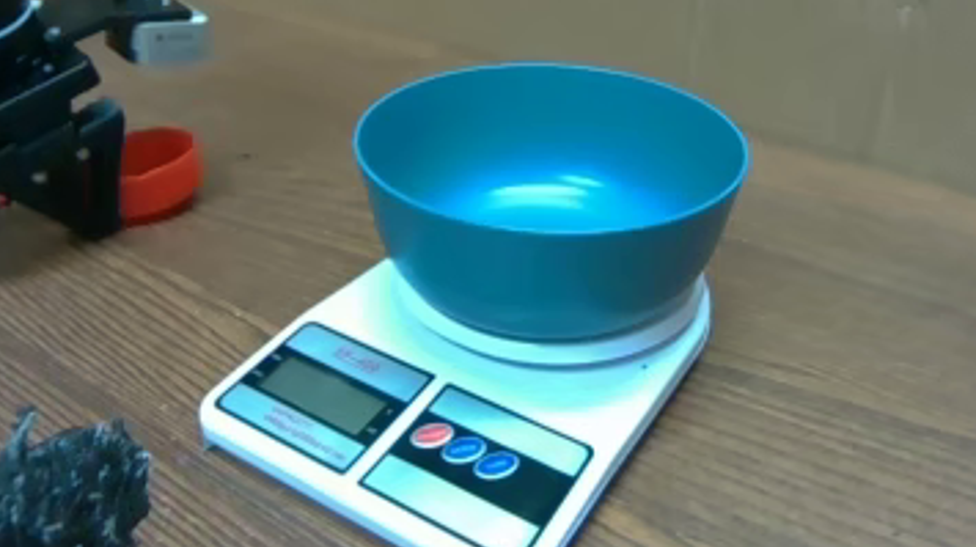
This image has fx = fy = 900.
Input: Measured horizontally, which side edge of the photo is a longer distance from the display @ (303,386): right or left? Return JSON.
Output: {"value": "right"}
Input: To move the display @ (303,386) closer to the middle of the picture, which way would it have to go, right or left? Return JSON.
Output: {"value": "right"}
